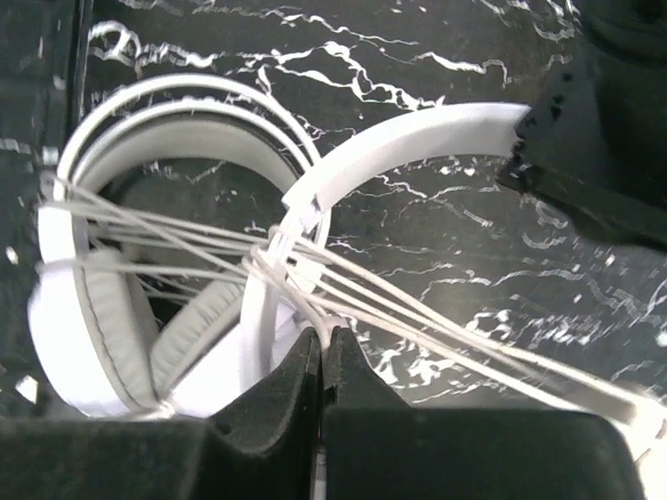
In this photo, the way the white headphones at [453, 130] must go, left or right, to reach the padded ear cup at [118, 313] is left.
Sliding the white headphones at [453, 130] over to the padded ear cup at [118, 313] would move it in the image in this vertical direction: down.
